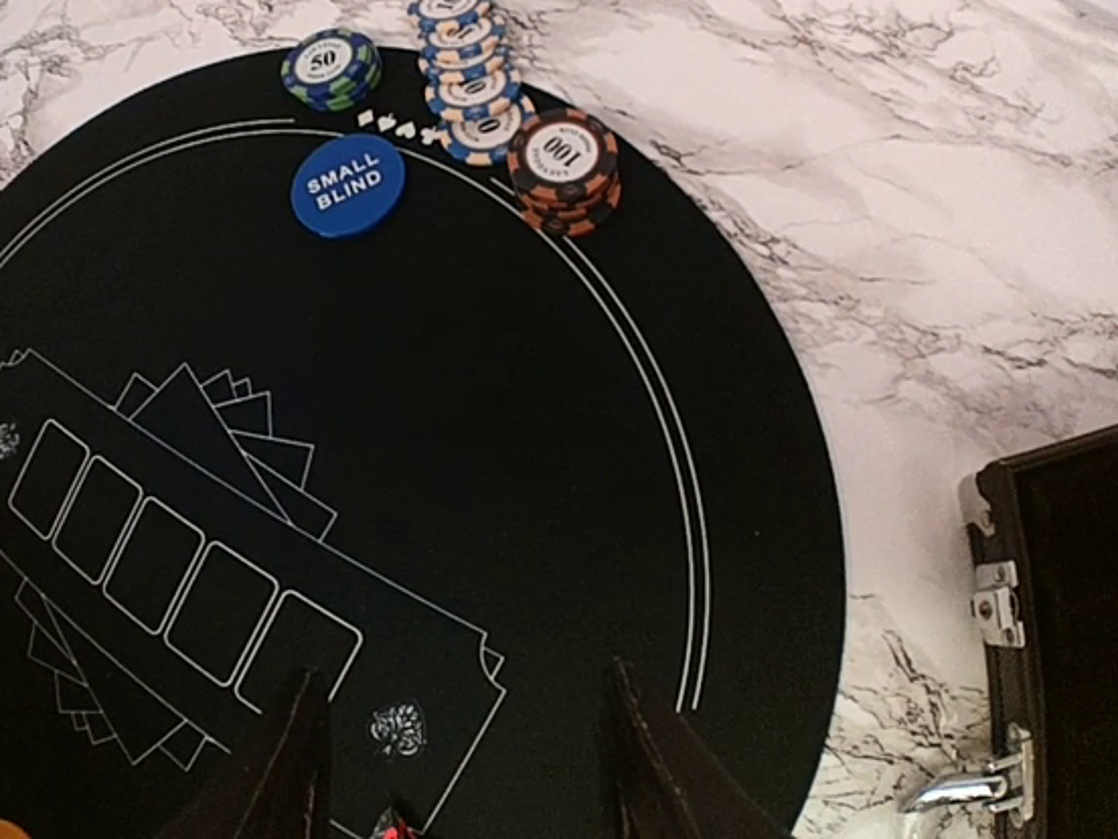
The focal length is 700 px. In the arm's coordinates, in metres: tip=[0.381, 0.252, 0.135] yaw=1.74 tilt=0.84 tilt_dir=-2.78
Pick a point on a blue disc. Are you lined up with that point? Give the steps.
Blue disc: pixel (349, 179)
Spot straight below the gripper: (541, 649)
Error right in the picture ≈ -0.068 m
Error up in the picture ≈ 0.178 m
Picture right, in the arm's axes = (cos(yaw), sin(yaw)) = (cos(1.74), sin(1.74)) = (-0.168, 0.986)
Picture up, in the arm's axes = (-sin(yaw), cos(yaw)) = (-0.986, -0.168)
Move = error right × picture right + error up × picture up = -0.068 × (-0.168, 0.986) + 0.178 × (-0.986, -0.168) = (-0.164, -0.097) m
Target = tip + move = (0.381, 0.252) + (-0.164, -0.097) = (0.217, 0.155) m
Distance to move = √((-0.164)² + (-0.097)²) = 0.191 m
Lined up (within 0.02 m)? 0.191 ≥ 0.02, so no
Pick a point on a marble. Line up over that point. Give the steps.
Marble: pixel (886, 114)
Spot straight below the gripper: (541, 649)
Error right in the picture ≈ 0.158 m
Error up in the picture ≈ 0.191 m
Picture right, in the arm's axes = (cos(yaw), sin(yaw)) = (cos(1.74), sin(1.74)) = (-0.168, 0.986)
Picture up, in the arm's axes = (-sin(yaw), cos(yaw)) = (-0.986, -0.168)
Move = error right × picture right + error up × picture up = 0.158 × (-0.168, 0.986) + 0.191 × (-0.986, -0.168) = (-0.215, 0.124) m
Target = tip + move = (0.381, 0.252) + (-0.215, 0.124) = (0.166, 0.376) m
Distance to move = √((-0.215)² + 0.124²) = 0.248 m
Lined up to begin with (within 0.02 m)? 0.248 ≥ 0.02, so no
